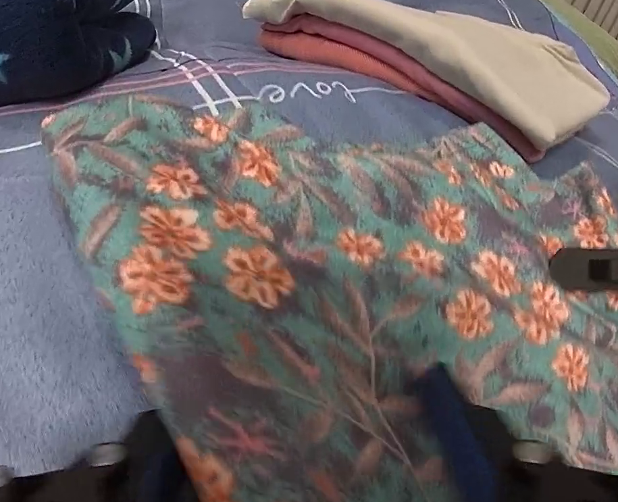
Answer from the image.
- estimated 3D distance, point (412,480) to point (456,127): 21 centimetres
- estimated 3D distance, point (77,288) to point (130,242): 3 centimetres
- estimated 3D distance, point (205,190) to point (228,4): 40 centimetres
- shallower of point (205,190) and point (130,242): point (130,242)
- distance from camera to point (92,401): 10 centimetres
- depth reading for point (456,127): 24 centimetres
